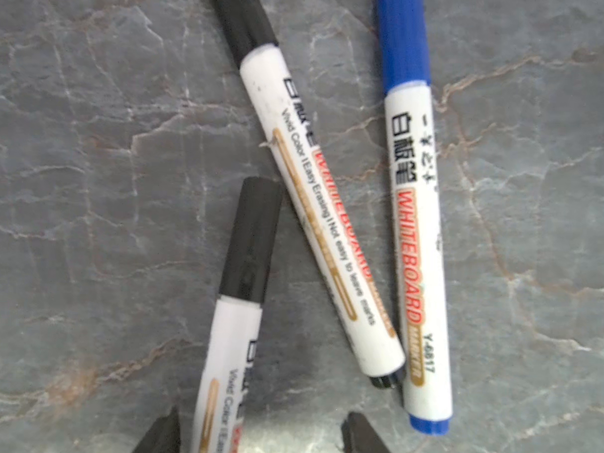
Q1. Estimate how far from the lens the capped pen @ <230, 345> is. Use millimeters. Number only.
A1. 90

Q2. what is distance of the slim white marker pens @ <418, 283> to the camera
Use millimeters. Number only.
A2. 112

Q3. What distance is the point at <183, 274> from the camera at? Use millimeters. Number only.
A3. 104

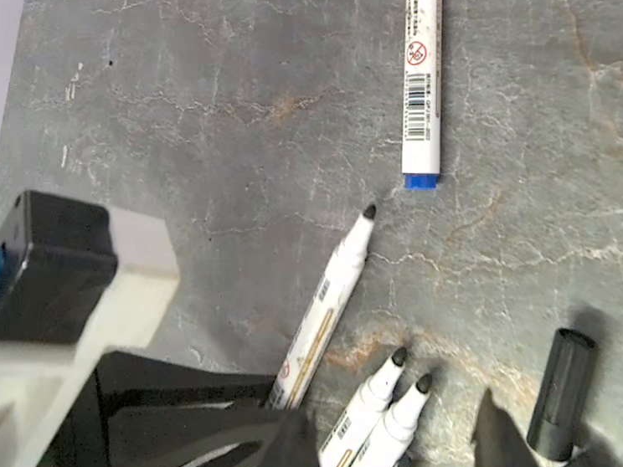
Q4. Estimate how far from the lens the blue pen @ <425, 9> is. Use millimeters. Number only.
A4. 197

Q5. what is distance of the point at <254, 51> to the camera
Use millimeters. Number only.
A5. 295

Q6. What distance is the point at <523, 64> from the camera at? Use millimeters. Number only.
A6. 182

